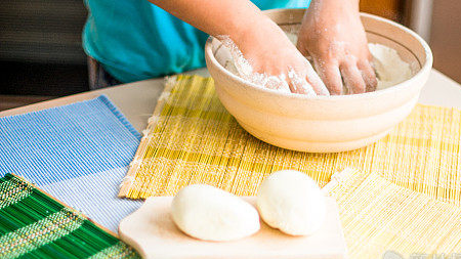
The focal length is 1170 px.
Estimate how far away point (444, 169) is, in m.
1.45
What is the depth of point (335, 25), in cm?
148.8
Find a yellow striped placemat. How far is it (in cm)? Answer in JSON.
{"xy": [400, 156], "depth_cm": 146.8}
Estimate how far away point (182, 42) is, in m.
1.66
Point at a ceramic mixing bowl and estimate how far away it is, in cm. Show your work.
Pixel: (322, 110)
Edges: (225, 108), (424, 83)
Size in the image = √((424 - 225)² + (108 - 83)²) = 201 px
Physical size ≈ 23.7 cm
Distance = focal length · physical size / size in the image = 1170 · 23.7 / 201 = 138.0 cm
